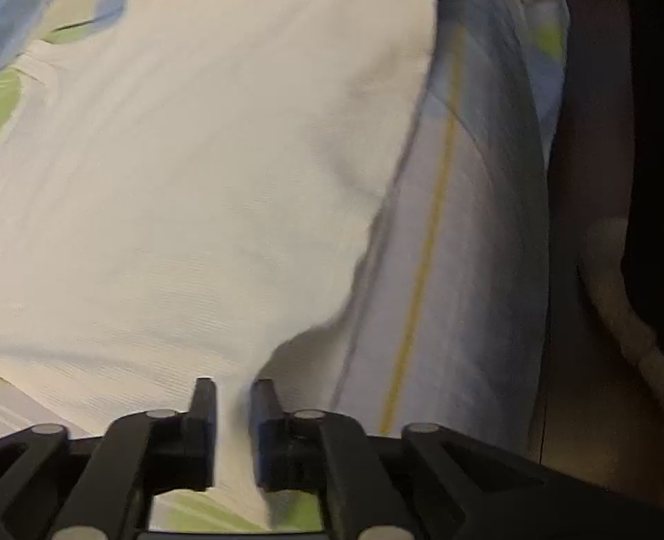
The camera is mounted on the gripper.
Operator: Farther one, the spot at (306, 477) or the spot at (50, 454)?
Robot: the spot at (306, 477)
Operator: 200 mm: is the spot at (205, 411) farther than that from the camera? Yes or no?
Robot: no
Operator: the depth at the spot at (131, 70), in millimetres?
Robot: 328 mm
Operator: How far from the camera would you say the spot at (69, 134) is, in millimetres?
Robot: 321 mm
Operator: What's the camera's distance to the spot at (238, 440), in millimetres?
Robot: 174 mm
